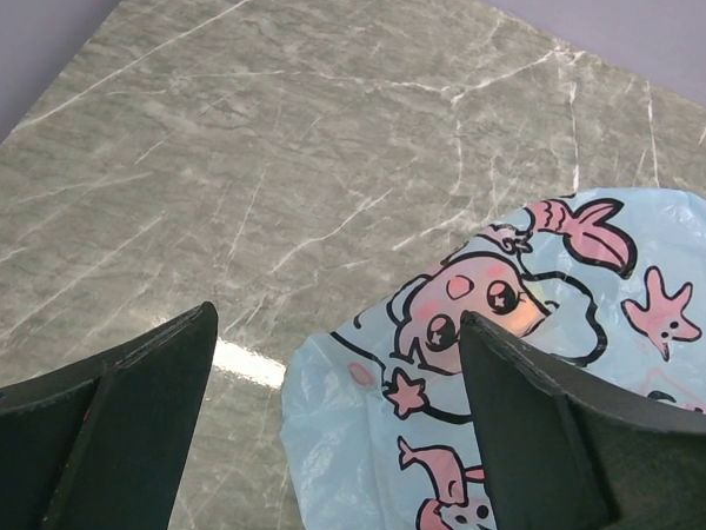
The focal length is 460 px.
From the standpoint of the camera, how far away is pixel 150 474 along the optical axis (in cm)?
10.4

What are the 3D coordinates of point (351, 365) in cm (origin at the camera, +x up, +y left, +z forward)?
(-6.1, 0.1, 28.0)

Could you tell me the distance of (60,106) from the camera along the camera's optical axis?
0.367 meters

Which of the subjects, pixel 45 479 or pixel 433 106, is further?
pixel 433 106

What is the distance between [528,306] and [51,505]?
11.35 inches

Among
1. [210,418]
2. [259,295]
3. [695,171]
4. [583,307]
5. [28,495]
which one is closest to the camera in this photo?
[28,495]

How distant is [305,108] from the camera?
41.7 centimetres

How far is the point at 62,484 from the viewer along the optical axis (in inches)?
2.90

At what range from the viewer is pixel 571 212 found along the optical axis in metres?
0.329

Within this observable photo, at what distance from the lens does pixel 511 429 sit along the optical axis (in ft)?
0.329

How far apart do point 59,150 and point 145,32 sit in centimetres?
13.8

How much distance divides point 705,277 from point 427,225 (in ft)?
0.655

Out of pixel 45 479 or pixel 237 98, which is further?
pixel 237 98

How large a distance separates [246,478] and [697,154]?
0.568 m

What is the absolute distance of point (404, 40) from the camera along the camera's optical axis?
0.473m

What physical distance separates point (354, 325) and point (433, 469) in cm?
9.4

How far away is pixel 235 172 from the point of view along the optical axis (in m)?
0.380

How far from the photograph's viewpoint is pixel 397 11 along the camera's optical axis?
48.6 centimetres

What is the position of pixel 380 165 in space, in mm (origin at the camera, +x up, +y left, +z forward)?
(89, -25, 413)

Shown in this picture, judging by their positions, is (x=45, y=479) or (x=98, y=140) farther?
(x=98, y=140)

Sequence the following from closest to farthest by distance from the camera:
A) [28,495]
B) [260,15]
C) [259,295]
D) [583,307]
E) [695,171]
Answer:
[28,495] → [583,307] → [259,295] → [260,15] → [695,171]

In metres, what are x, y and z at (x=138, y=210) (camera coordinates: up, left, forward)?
(0.042, 0.164, 0.351)

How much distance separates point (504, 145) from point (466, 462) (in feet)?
1.068
